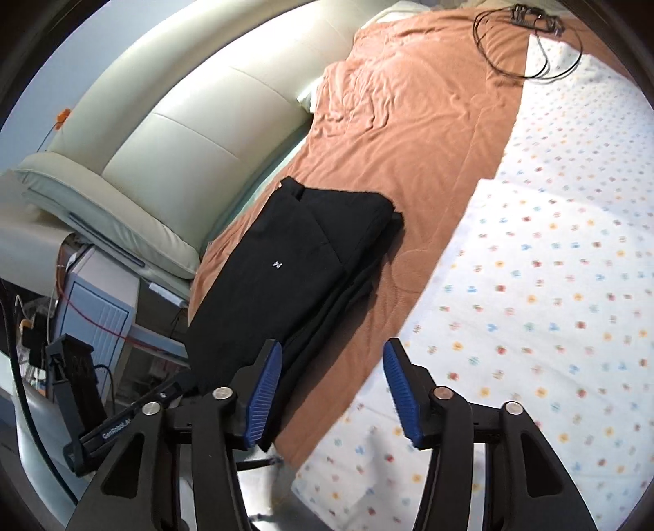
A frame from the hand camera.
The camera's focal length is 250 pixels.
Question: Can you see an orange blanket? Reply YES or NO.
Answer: YES

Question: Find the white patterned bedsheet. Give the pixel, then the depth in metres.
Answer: (x=531, y=286), 0.160 meters

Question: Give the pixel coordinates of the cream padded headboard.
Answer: (x=184, y=135)

